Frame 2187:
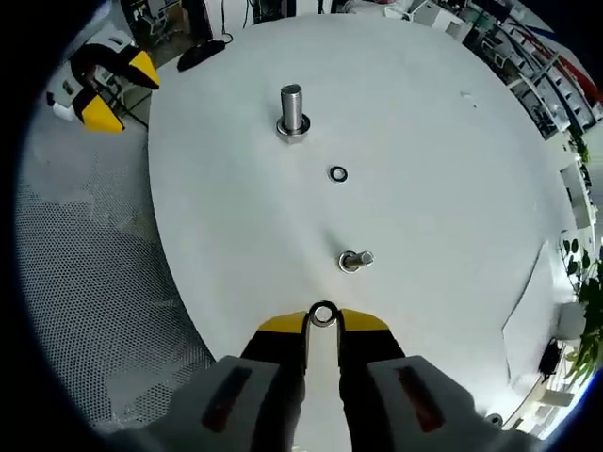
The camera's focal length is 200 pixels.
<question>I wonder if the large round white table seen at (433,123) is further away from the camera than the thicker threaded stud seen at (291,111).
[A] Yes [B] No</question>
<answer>A</answer>
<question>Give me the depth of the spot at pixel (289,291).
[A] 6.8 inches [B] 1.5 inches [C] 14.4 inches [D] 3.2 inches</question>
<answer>A</answer>
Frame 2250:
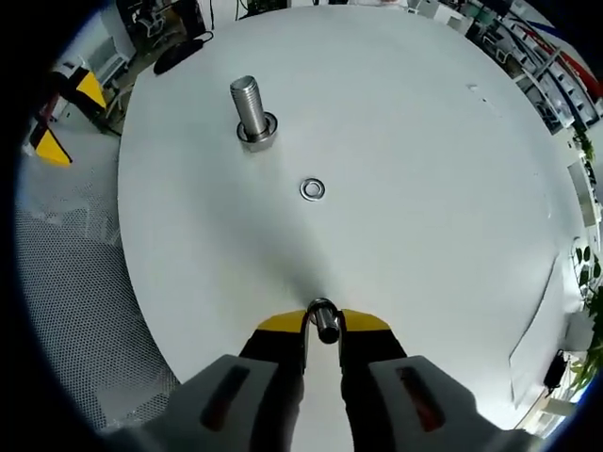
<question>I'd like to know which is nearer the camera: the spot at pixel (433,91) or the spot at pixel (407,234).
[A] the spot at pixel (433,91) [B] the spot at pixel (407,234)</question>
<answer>B</answer>
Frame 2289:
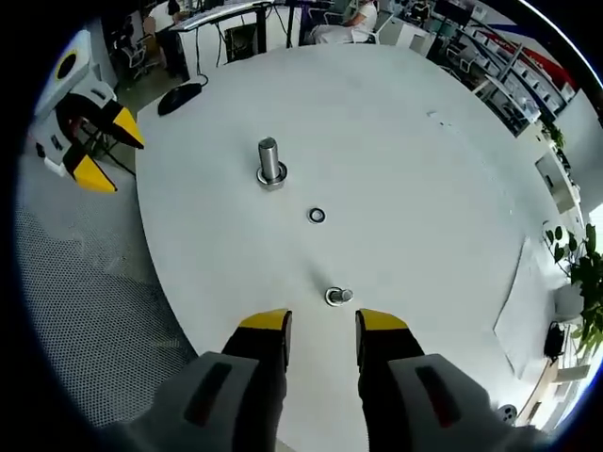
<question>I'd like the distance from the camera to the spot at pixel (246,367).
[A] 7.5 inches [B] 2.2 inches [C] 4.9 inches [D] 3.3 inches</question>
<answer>B</answer>
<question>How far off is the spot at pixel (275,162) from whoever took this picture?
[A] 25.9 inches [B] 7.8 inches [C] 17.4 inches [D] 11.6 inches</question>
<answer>B</answer>
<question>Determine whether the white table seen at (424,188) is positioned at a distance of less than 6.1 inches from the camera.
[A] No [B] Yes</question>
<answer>A</answer>
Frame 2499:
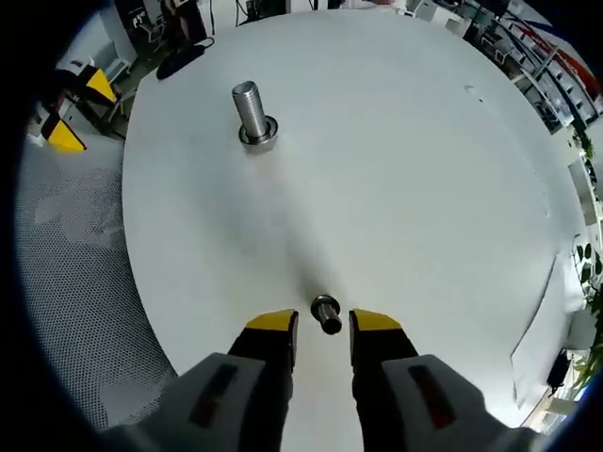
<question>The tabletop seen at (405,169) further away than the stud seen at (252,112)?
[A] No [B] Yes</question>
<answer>B</answer>
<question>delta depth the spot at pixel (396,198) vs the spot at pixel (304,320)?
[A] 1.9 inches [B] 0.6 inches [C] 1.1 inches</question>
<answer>C</answer>
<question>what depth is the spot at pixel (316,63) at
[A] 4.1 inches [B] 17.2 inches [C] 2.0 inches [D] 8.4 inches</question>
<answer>D</answer>
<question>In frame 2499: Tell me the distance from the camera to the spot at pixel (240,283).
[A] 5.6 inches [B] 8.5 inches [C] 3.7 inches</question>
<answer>A</answer>
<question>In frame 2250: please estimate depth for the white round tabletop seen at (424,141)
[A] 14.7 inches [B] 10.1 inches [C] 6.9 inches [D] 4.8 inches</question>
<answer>C</answer>
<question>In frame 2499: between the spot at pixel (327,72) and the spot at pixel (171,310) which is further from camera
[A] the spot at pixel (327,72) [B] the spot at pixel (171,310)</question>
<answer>A</answer>
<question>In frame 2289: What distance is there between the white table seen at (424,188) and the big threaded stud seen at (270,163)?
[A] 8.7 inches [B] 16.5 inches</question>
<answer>A</answer>
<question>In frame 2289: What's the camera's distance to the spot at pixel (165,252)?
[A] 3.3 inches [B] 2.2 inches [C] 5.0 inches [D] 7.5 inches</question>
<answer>D</answer>
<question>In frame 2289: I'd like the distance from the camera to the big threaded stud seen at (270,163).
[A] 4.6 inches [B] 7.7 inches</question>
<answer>B</answer>
